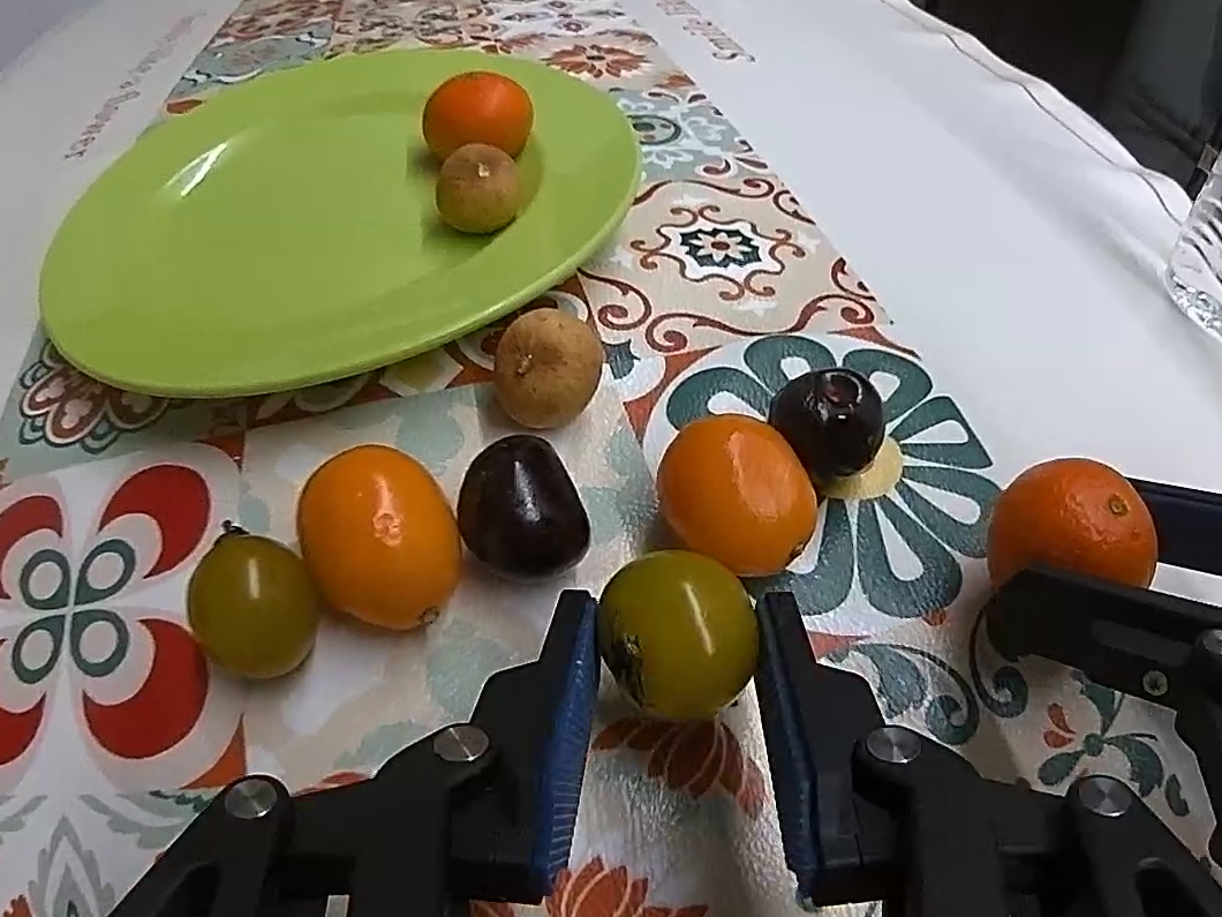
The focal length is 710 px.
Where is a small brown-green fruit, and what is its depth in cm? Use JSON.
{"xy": [479, 187], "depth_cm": 19.5}
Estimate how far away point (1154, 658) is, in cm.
9.4
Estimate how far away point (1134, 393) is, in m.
0.212
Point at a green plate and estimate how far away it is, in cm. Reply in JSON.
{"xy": [248, 273], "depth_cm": 19.1}
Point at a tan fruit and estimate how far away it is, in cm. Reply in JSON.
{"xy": [548, 366], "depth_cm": 15.6}
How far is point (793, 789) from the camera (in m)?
0.078
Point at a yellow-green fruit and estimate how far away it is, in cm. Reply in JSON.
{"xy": [680, 631], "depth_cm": 10.7}
